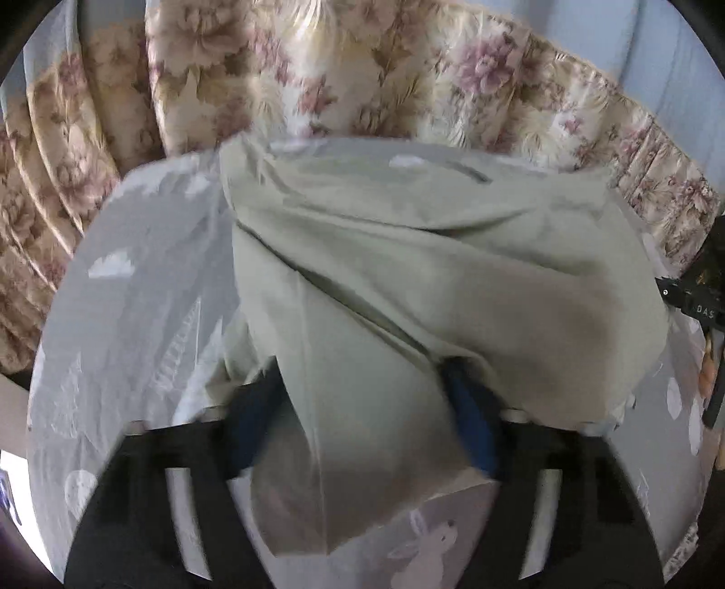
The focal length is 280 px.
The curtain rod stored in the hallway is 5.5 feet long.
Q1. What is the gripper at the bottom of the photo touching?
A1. A plain greenish-grey cloth

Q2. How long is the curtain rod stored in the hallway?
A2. The curtain rod in the hallway is 5.5 feet long.

Q3. How far away does the floral curtain at (363, 68) sit from the point where this was shot? Report lengths in centimetres. Leave out the unit.
A3. 28.5

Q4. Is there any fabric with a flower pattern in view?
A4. Yes, there is fabric with a flower pattern behind the grey surface.

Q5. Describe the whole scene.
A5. A rumpled, plain greenish-grey cloth lies on a grey surface decorated with pale shapes such as clouds and a rabbit. Floral drapery hangs behind it, and two dark gripper jaws reach in from the bottom. At the right edge, part of a hand and another dark device are visible.

